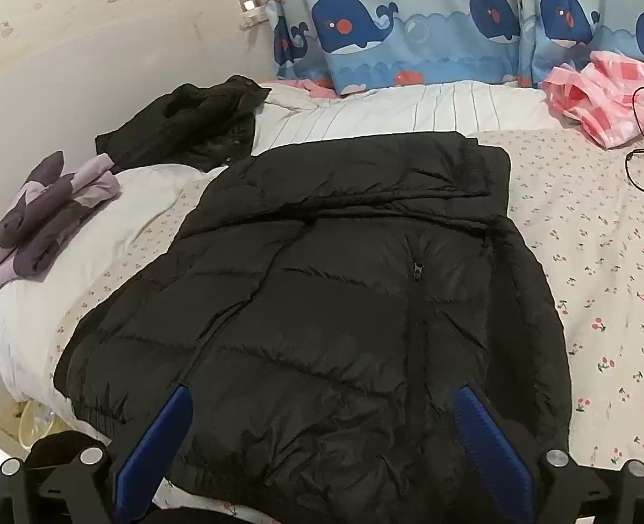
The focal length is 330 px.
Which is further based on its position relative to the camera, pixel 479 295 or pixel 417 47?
pixel 417 47

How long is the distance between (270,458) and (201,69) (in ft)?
5.19

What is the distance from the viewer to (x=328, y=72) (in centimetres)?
108.8

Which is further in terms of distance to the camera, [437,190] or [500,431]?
[437,190]

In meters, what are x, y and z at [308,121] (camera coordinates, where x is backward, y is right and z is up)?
(-0.950, -0.041, 0.432)

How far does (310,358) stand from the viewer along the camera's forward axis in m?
0.25

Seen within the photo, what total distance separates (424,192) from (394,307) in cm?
16.9

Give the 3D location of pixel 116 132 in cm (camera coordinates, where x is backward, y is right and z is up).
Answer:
(-88.0, -67.2, 44.5)

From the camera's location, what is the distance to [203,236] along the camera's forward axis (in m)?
0.47

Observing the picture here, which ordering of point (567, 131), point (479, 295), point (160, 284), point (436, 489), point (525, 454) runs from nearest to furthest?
point (525, 454)
point (436, 489)
point (479, 295)
point (160, 284)
point (567, 131)

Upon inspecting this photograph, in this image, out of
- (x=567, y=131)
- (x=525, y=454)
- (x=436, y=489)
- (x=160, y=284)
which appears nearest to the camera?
(x=525, y=454)

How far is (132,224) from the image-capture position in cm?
65.9

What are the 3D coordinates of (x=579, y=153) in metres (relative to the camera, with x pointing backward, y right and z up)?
(-0.494, 0.519, 0.237)

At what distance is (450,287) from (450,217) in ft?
0.34

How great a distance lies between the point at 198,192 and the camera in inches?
31.22

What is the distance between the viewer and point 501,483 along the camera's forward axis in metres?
0.06

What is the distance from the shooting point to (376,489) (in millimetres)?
166

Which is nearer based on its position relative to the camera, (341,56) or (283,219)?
(283,219)

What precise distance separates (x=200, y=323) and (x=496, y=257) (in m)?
0.31

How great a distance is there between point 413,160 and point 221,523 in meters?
0.46

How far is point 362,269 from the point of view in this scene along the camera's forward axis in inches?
13.15

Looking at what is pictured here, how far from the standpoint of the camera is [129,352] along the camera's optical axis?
30.1cm

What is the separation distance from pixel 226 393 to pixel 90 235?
1.896 ft
